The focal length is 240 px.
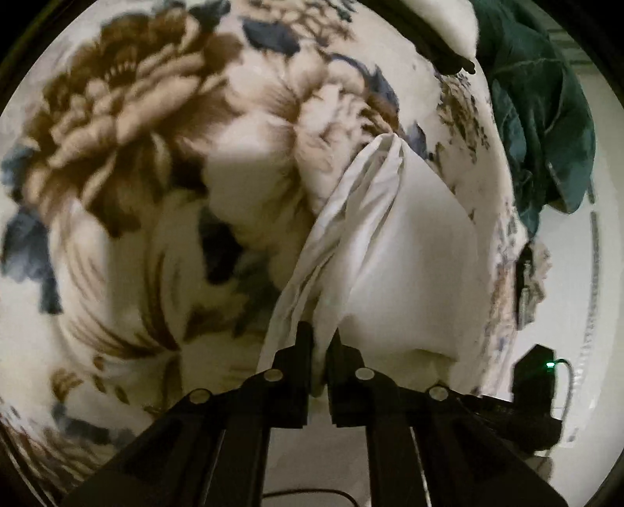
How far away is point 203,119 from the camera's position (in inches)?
3.72

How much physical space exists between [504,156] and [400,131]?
42.4 centimetres

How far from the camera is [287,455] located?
0.140 m

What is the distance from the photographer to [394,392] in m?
0.067

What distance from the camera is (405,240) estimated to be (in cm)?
17.4

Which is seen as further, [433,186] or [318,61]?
[433,186]

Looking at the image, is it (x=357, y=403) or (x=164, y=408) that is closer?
(x=357, y=403)

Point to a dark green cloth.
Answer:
(546, 129)

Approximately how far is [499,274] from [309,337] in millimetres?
431

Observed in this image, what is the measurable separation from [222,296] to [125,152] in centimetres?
8.7

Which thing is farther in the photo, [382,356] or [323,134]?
[382,356]

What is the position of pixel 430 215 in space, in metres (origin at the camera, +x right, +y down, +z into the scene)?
(0.100, -0.045, 0.194)

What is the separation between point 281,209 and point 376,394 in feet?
0.321

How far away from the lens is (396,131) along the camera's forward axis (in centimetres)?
17.8

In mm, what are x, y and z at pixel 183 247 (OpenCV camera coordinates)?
(-61, -9, 98)

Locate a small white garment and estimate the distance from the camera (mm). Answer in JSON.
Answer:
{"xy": [390, 242], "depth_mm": 161}

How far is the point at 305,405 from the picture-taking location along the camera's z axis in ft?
0.230

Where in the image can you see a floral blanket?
(129, 129)

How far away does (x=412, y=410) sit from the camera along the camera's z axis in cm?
6.3

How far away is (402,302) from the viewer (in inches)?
6.95
